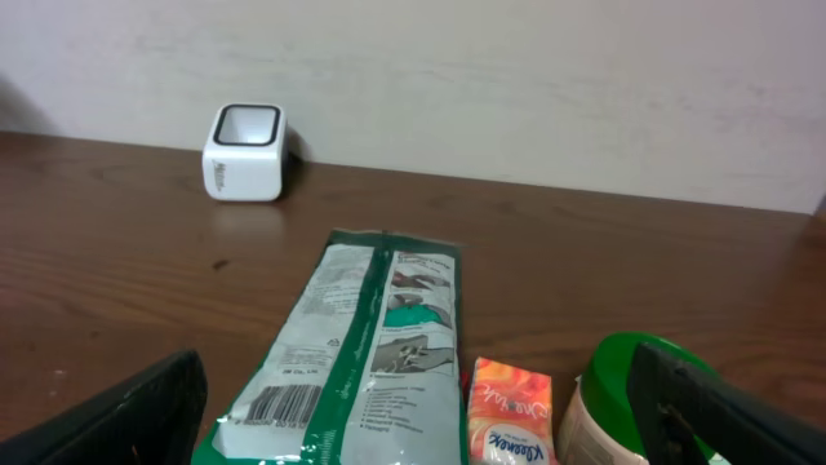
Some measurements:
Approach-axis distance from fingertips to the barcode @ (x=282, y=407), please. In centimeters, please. 9.7
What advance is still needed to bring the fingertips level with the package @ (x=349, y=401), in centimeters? 10.2
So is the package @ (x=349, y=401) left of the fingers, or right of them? left
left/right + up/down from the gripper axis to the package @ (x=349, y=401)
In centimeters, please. 3.4 to the left, 11.4 down
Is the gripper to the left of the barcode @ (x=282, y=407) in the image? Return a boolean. False
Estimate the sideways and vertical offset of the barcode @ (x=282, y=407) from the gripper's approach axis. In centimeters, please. 7.1 to the left, 11.4 down
